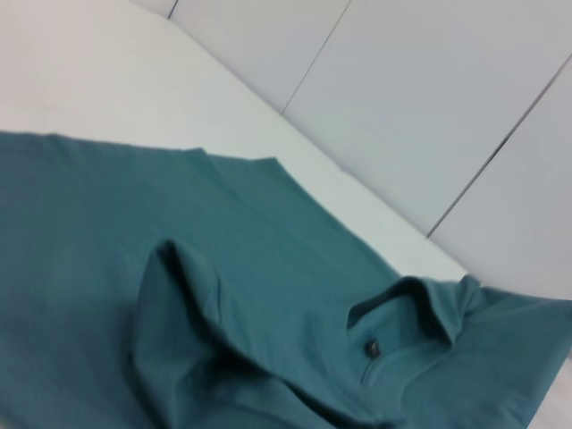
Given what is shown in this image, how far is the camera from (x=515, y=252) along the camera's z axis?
85.6cm

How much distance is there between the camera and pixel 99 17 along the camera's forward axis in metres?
0.905

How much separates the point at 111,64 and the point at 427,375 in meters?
0.547

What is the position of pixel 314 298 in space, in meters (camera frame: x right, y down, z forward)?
(0.030, 0.071, 0.480)

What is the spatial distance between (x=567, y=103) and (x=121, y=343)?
30.24 inches

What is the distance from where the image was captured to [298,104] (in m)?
1.066

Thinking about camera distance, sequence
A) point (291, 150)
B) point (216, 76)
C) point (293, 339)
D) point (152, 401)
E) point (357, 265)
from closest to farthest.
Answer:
point (152, 401), point (293, 339), point (357, 265), point (291, 150), point (216, 76)

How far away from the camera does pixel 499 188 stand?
87.0cm

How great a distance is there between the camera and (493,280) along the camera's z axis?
872 mm

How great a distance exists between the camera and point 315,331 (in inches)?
16.87

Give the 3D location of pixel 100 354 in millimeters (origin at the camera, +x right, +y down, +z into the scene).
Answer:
(-93, 71, 285)

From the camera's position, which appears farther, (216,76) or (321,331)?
(216,76)

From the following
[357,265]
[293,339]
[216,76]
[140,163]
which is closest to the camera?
[293,339]

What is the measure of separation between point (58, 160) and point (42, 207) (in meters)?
0.078

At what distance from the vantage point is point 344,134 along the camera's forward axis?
1.012m

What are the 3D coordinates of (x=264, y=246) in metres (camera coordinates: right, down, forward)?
(-0.015, 0.027, 0.515)

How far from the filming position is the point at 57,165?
0.422 m

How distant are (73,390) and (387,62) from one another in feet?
2.772

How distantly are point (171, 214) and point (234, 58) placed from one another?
0.763 m

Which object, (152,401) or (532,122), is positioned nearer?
(152,401)

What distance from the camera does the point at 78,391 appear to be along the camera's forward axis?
257 mm

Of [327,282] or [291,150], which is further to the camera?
[291,150]

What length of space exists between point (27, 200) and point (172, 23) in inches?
38.28
